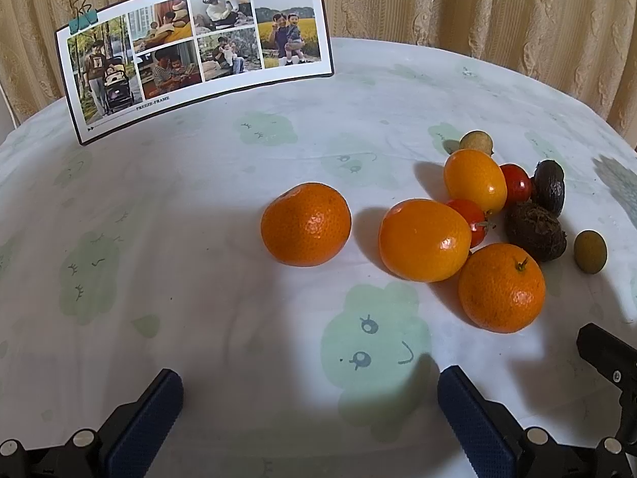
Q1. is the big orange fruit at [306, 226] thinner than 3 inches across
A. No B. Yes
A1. B. Yes

